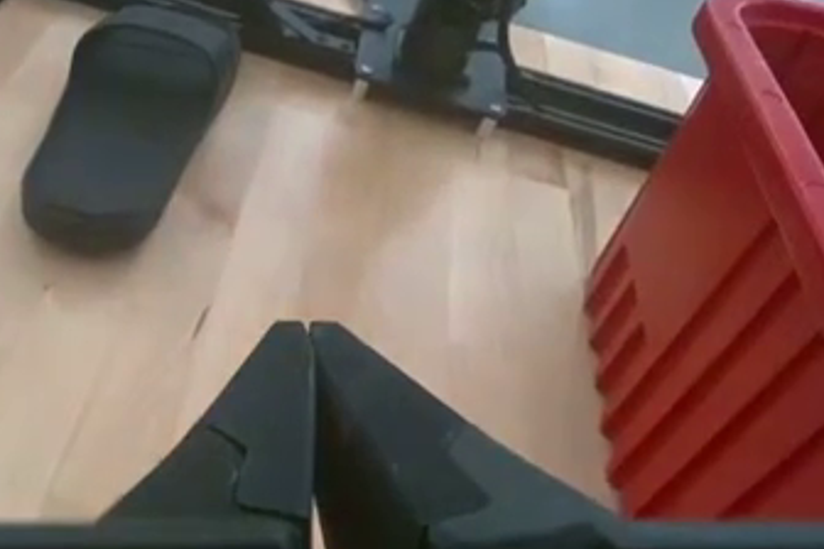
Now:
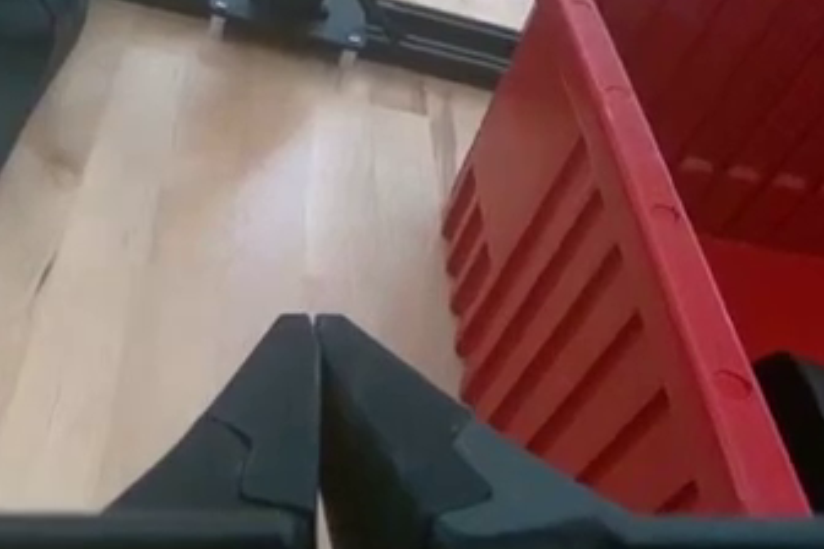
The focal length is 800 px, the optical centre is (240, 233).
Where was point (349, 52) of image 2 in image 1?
[489, 121]
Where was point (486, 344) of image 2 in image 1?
[641, 426]
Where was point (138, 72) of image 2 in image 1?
[285, 130]
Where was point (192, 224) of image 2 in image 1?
[338, 282]
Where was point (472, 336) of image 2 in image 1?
[622, 417]
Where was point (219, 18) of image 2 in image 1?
[363, 82]
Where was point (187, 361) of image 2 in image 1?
hidden
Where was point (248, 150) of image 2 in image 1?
[392, 213]
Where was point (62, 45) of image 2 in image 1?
[219, 101]
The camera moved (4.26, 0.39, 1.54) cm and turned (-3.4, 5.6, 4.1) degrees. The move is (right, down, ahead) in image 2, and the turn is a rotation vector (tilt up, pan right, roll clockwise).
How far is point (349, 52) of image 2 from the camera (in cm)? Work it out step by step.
In image 1: (489, 121)
Lens distortion: small
Corrected for the turn = (489, 121) rotated by (3.4, -5.6, -4.1) degrees = (398, 61)
Shift in x = 398 - 349 = 49 px
Pixels from centre = 398 - 240 = 158 px
Depth = (focal length * move right - pixels from centre * move ahead) / shift = (800 * 4.26 - 158 * 1.54) / 49 = (3408 - 243.32) / 49 = 3164.68 / 49 = 64.6 cm
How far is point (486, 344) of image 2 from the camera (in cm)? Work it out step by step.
In image 1: (641, 426)
Lens distortion: small
Corrected for the turn = (641, 426) rotated by (3.4, -5.6, -4.1) degrees = (554, 345)
Shift in x = 554 - 486 = 68 px
Pixels from centre = 554 - 240 = 314 px
Depth = (focal length * move right - pixels from centre * move ahead) / shift = (800 * 4.26 - 314 * 1.54) / 68 = (3408 - 483.56) / 68 = 2924.44 / 68 = 43.0 cm
